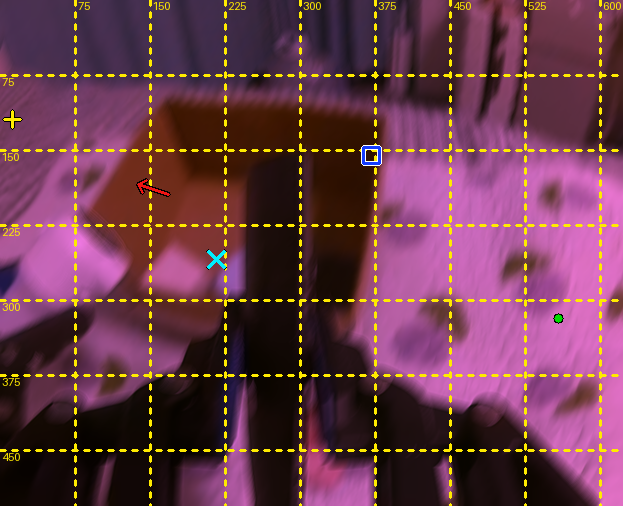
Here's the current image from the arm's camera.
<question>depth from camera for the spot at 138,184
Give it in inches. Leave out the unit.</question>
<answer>12.7</answer>
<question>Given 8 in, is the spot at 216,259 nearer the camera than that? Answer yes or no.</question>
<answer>No</answer>
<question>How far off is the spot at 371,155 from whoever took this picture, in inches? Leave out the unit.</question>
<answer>13.1</answer>
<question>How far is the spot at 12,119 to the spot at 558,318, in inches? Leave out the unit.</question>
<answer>38.2</answer>
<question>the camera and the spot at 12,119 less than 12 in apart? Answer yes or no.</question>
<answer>No</answer>
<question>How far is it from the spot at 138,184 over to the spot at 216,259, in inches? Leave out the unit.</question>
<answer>4.1</answer>
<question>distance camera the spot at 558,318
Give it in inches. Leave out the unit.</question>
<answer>10.7</answer>
